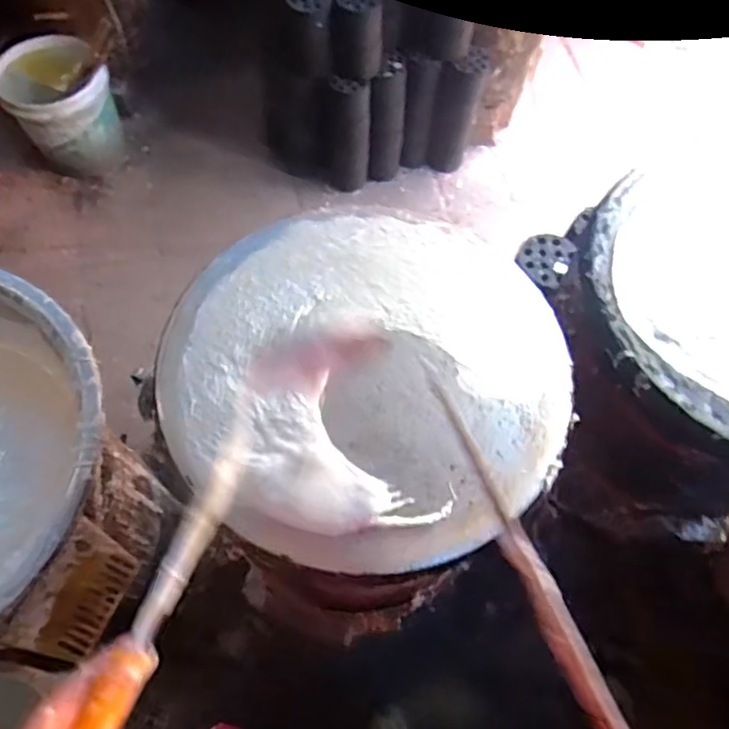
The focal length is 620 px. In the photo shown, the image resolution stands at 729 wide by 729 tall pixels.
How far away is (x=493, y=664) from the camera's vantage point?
47.04 inches

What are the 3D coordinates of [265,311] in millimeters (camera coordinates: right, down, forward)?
(-95, -50, 596)

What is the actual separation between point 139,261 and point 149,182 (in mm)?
254

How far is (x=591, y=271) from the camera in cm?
63.0

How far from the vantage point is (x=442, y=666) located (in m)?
1.230

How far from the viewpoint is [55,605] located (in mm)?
767

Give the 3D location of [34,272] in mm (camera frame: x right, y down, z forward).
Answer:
(-856, -238, 1621)

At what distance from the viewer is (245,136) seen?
171.6 centimetres

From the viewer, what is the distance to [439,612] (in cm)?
126.8

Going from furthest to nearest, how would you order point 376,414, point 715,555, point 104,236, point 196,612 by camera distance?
point 104,236 → point 196,612 → point 715,555 → point 376,414

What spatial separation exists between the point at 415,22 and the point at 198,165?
70.3 cm

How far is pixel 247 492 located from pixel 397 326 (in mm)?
204

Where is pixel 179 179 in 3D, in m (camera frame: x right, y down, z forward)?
(-0.522, -0.522, 1.762)

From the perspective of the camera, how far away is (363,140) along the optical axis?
1631 millimetres

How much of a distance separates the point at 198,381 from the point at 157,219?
4.317ft

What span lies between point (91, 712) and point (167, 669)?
110.7cm

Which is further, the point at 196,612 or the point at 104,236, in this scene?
the point at 104,236

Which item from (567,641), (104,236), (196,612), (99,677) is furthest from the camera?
(104,236)

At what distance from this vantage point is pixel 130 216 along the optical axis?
1751 mm

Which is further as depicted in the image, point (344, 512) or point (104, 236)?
point (104, 236)

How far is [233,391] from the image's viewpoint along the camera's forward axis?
0.557m

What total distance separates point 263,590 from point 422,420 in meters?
0.521
